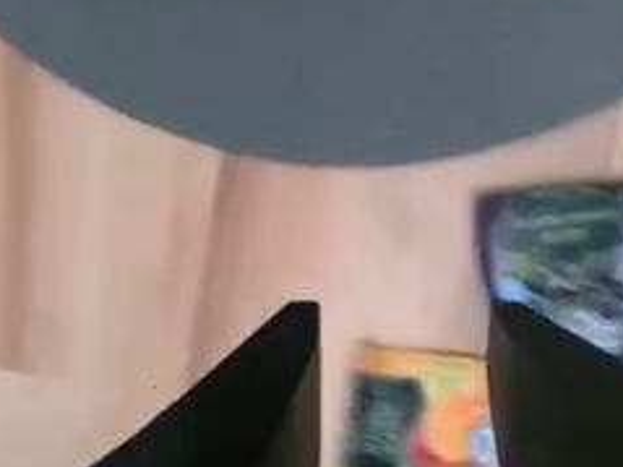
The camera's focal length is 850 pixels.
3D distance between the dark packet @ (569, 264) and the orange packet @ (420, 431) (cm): 8.8
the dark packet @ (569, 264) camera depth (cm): 31.2
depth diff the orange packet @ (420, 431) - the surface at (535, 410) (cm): 25.0
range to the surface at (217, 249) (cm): 31.8
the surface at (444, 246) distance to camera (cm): 31.4
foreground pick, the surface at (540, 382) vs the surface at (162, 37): surface at (540, 382)
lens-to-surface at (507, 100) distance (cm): 29.5
